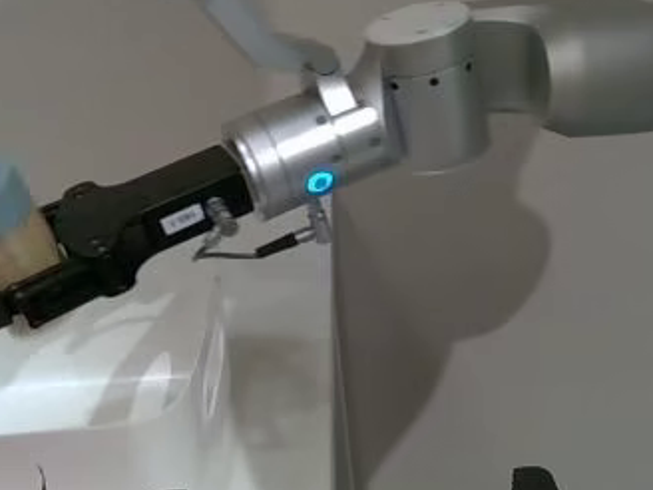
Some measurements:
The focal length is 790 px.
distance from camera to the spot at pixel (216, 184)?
39.1 centimeters
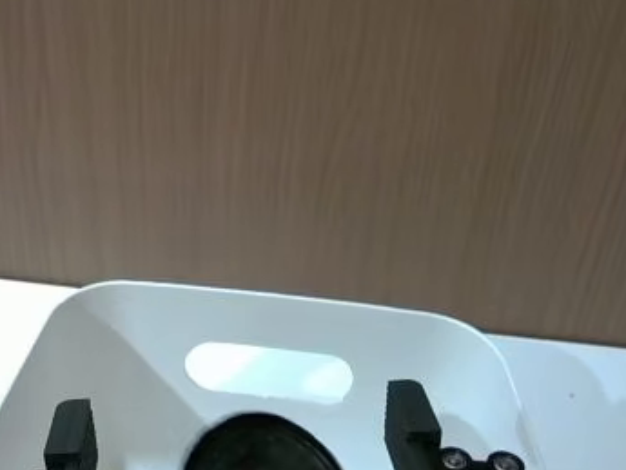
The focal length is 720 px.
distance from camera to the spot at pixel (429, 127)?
41.6 centimeters
